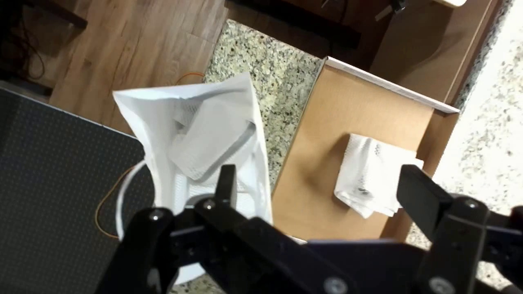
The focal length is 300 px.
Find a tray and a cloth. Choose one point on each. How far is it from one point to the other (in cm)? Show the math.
Tray: at (314, 130), depth ≈ 66.6 cm
Cloth: at (369, 175), depth ≈ 61.3 cm
Gap in the image plane ≈ 14.1 cm
Depth gap = 66.6 - 61.3 = 5.3 cm
Straight-line distance = √(gap in the image plane² + depth gap²) = √(14.1² + 5.3²) = 15.1 cm
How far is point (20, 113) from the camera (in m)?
1.373
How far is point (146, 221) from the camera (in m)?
0.103
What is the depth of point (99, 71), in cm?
139.0
